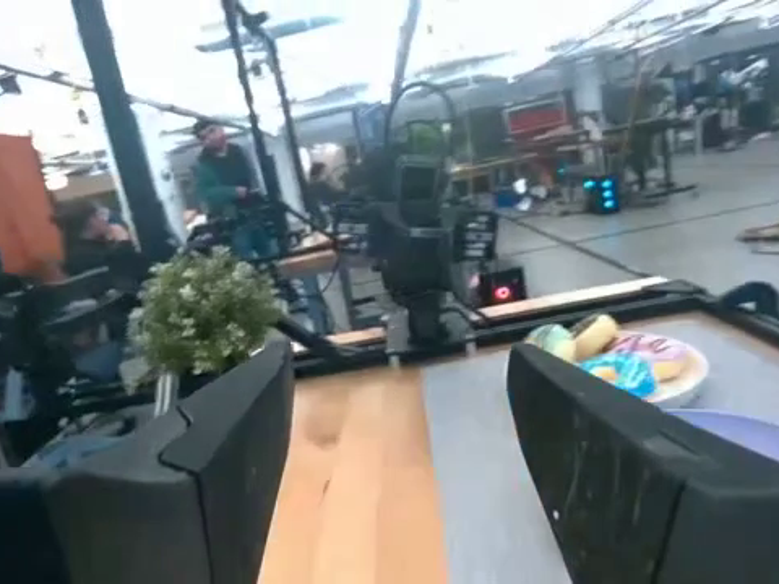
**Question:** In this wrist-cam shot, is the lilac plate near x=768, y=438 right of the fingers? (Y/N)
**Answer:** Y

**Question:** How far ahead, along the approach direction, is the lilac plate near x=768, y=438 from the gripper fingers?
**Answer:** 0.233 m

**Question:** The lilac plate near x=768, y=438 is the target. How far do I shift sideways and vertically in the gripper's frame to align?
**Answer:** 0.299 m right, 0.184 m down

